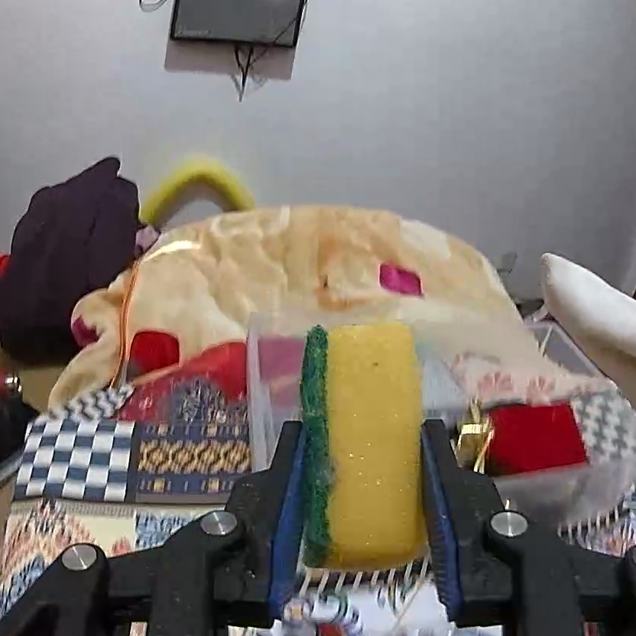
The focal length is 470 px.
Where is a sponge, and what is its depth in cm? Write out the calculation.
Location: (371, 372)
Opposite edges: (306, 448), (419, 445)
Span in pixels = sqrt((419 - 306)^2 + (448 - 445)^2) = 113 px
Real span: about 2.8 cm
Distance from the camera = focal length * real span / span in pixels = 470 * 2.8 / 113 = 11.6 cm
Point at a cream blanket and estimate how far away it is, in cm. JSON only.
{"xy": [303, 266], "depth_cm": 81.8}
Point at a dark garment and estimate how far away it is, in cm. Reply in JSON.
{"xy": [74, 238], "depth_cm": 70.5}
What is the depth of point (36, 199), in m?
0.82
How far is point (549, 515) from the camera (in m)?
0.26
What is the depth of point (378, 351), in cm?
12.7
